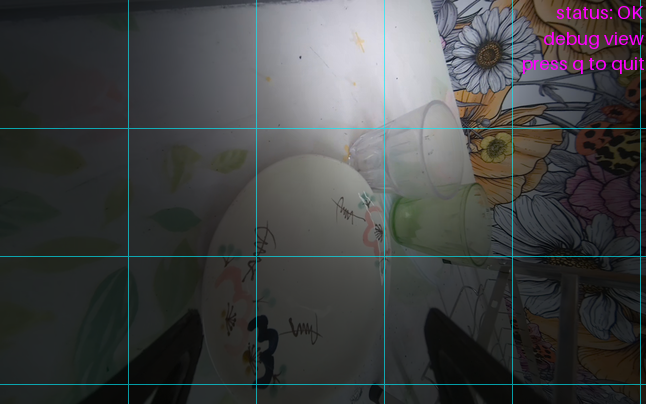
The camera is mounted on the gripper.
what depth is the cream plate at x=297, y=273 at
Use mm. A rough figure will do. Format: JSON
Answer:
{"answer_mm": 208}
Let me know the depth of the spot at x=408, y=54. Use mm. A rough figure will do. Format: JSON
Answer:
{"answer_mm": 350}
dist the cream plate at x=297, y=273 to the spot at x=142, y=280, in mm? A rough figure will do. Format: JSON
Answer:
{"answer_mm": 114}
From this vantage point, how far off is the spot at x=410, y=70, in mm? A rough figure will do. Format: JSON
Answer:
{"answer_mm": 351}
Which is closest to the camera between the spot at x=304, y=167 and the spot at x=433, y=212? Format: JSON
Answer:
{"answer": "spot at x=304, y=167"}
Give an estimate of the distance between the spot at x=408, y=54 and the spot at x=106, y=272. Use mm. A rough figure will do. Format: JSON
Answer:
{"answer_mm": 423}
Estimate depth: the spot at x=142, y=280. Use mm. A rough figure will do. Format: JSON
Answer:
{"answer_mm": 141}
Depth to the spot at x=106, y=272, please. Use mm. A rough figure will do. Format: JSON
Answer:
{"answer_mm": 131}
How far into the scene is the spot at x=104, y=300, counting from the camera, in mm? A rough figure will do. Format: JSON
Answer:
{"answer_mm": 130}
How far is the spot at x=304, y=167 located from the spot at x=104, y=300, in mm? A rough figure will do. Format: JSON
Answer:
{"answer_mm": 155}
